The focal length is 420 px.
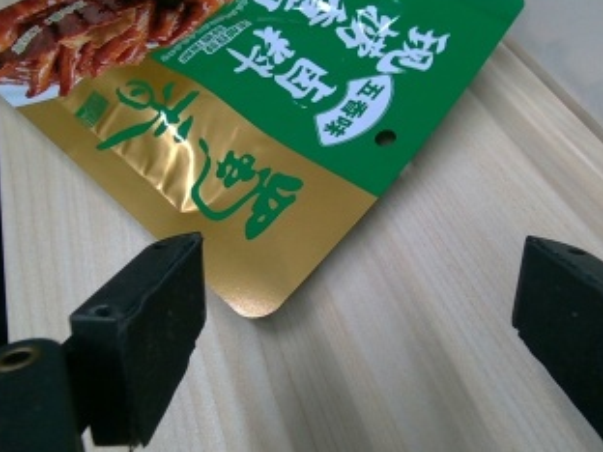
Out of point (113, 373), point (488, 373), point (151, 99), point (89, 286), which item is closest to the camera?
point (113, 373)

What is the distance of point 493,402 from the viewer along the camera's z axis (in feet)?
0.397

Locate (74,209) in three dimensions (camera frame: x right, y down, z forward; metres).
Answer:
(-0.091, -0.007, 0.172)

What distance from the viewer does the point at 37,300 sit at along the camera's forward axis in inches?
6.07

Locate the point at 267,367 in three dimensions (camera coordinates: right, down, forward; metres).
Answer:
(-0.011, 0.045, 0.134)

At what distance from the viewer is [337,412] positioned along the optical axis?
12.5 cm

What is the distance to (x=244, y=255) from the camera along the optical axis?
14.9 centimetres

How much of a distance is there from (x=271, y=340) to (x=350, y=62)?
116 millimetres

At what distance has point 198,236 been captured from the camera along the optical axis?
9.4 centimetres

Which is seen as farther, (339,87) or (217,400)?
(339,87)

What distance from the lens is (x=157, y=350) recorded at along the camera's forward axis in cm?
7.4

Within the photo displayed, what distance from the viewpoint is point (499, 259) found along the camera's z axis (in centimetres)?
14.1

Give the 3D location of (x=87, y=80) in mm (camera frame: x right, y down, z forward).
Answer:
(-94, -65, 188)

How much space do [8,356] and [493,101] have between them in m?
0.181

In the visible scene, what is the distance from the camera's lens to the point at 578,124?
0.163 metres

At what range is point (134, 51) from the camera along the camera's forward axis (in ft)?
0.630

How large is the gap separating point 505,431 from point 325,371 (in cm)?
5.4

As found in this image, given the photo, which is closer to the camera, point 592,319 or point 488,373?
point 592,319

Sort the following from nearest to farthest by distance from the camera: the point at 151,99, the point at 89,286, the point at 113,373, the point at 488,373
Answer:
the point at 113,373, the point at 488,373, the point at 89,286, the point at 151,99

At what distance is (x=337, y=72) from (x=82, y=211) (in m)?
0.118

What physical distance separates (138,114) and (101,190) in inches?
1.36

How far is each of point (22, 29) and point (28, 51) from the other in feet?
0.050
